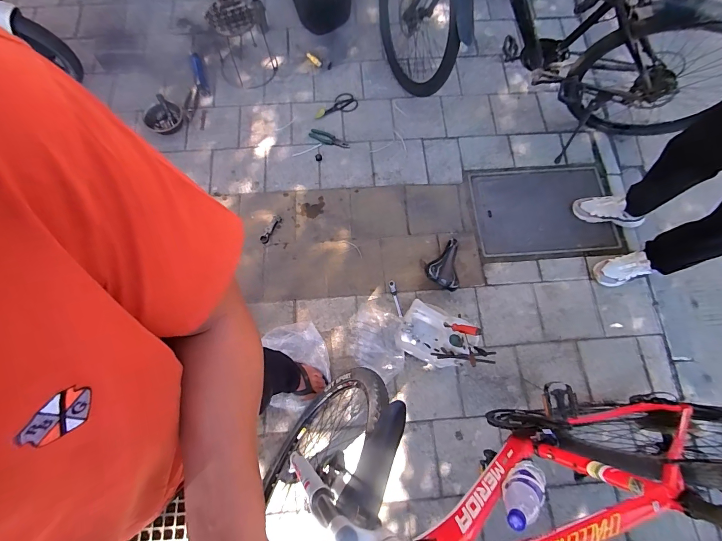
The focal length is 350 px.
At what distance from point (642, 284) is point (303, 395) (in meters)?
1.420

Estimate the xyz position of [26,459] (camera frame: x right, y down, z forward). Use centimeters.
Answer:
(-16.9, 9.6, 17.8)

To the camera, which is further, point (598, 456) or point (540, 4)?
point (540, 4)

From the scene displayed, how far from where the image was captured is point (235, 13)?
1.477 metres

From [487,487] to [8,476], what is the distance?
758mm

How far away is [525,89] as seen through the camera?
1710mm

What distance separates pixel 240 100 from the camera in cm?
165.5

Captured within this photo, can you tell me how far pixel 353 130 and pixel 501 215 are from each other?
782 millimetres

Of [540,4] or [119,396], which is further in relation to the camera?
[540,4]

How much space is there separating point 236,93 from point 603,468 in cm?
193.1

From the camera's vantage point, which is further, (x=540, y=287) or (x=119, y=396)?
(x=540, y=287)

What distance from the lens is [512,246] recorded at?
4.845 feet

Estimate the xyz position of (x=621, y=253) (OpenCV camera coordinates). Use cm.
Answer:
(108.6, -7.0, 143.7)

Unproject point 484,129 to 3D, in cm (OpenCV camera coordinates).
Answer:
(58.7, -67.1, 163.5)

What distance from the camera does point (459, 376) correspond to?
1312 mm

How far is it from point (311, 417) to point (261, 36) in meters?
1.814

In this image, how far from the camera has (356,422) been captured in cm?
127.7

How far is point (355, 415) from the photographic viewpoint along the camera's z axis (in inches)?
50.61

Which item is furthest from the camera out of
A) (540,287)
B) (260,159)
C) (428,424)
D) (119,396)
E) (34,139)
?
(260,159)

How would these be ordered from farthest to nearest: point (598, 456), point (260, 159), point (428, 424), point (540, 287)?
point (260, 159)
point (540, 287)
point (428, 424)
point (598, 456)

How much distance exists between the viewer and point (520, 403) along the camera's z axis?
1.251 meters

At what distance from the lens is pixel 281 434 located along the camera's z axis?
4.154 ft

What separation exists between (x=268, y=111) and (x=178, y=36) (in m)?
0.700
